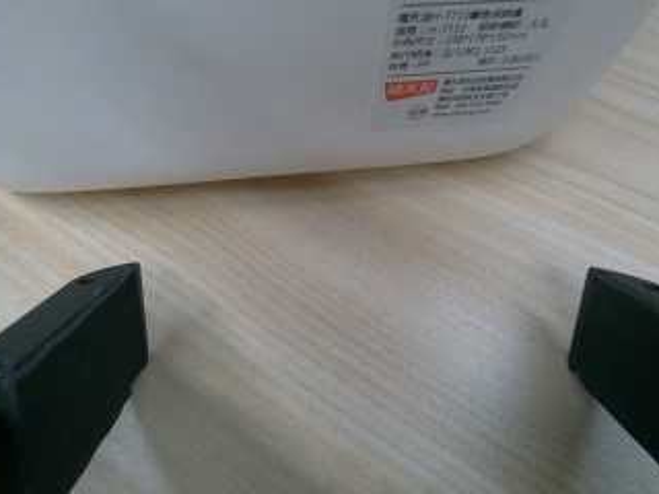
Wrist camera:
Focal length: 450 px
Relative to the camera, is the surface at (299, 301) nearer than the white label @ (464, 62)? no
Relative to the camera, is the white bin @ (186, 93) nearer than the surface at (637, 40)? yes
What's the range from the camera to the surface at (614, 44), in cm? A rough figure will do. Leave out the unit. 10
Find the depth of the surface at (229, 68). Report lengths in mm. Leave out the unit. 98
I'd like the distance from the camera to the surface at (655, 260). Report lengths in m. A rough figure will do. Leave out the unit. 0.14
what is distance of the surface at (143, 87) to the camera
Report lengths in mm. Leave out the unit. 101
